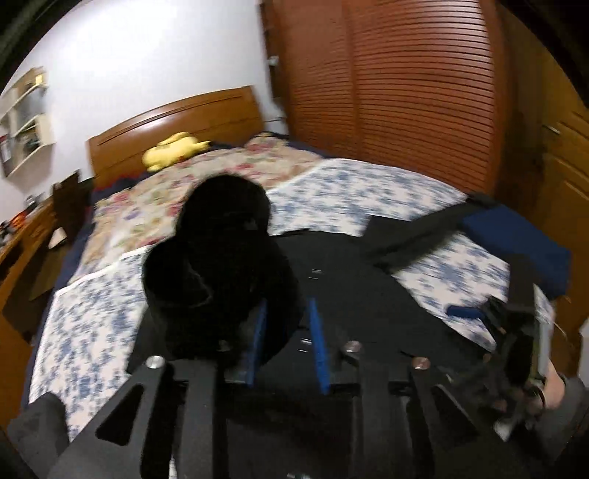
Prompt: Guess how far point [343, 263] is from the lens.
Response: About 449 millimeters.

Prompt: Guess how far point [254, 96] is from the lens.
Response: About 1567 millimeters.

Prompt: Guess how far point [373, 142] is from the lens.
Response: About 942 millimeters.

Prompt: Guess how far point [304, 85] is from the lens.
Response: About 1166 millimeters.

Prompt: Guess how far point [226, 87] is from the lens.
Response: About 1458 millimeters.

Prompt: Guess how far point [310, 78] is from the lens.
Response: About 1083 millimeters.

